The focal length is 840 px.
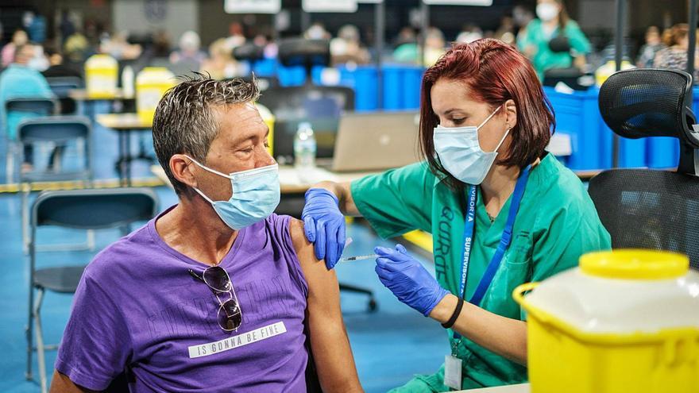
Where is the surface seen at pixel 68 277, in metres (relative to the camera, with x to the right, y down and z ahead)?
(-1.15, 0.33, 3.43)

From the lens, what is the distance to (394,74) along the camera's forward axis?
9.00m

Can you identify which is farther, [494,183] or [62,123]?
[62,123]

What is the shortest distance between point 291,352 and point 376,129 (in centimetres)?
218

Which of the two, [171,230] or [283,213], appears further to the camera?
[283,213]

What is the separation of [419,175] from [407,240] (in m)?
1.36

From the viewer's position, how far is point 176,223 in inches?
66.6

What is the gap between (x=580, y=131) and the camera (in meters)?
3.70

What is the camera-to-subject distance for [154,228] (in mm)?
1663

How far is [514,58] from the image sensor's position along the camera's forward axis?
5.89ft

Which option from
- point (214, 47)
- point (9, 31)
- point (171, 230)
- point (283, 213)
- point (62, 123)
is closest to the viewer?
point (171, 230)

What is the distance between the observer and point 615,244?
204cm

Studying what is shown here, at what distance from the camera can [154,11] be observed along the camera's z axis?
23.3 m

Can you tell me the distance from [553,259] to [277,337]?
57 cm

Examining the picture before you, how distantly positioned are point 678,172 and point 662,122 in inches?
5.5

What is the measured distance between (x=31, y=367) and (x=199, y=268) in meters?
2.25

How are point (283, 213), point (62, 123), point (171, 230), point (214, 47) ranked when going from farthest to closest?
point (214, 47), point (62, 123), point (283, 213), point (171, 230)

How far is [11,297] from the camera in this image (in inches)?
180

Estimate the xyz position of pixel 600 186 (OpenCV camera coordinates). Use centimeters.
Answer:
(63, -3, 209)

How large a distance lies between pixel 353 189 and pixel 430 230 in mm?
251

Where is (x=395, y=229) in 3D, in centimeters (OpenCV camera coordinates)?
(12, 9, 225)

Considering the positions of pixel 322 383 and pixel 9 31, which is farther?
pixel 9 31

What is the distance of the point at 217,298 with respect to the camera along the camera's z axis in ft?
5.28
